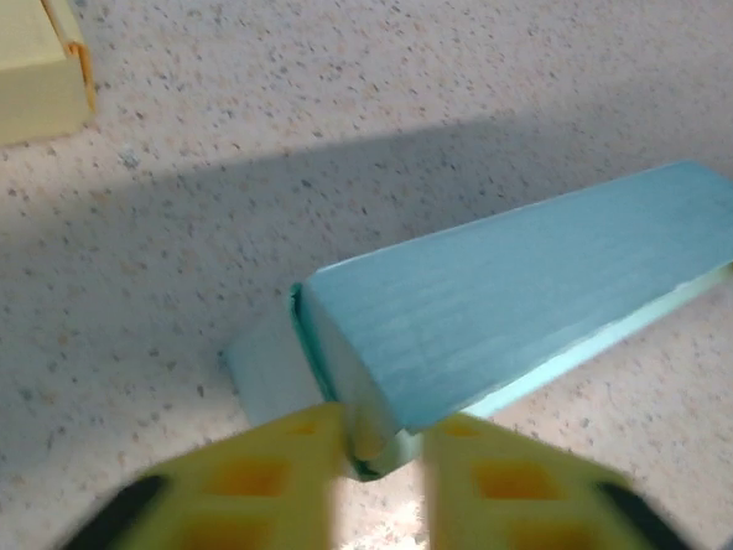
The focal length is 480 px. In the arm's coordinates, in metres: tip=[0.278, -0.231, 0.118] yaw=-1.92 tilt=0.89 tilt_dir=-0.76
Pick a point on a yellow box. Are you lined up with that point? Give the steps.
Yellow box: pixel (35, 67)
Spot straight below the gripper: (381, 429)
Offset right in the picture ≈ -0.087 m
Offset up in the picture ≈ 0.101 m
Picture right, in the arm's axes = (cos(yaw), sin(yaw)) = (cos(-1.92), sin(-1.92)) = (-0.342, -0.940)
Picture up, in the arm's axes = (-sin(yaw), cos(yaw)) = (0.940, -0.342)
Move = offset right × picture right + offset up × picture up = -0.087 × (-0.342, -0.940) + 0.101 × (0.940, -0.342) = (0.125, 0.047) m
New position = tip + move = (0.278, -0.231) + (0.125, 0.047) = (0.403, -0.184) m
Length of the move = √(0.125² + 0.047²) = 0.134 m
Lined up (within 0.02 m)? 0.134 ≥ 0.02, so no
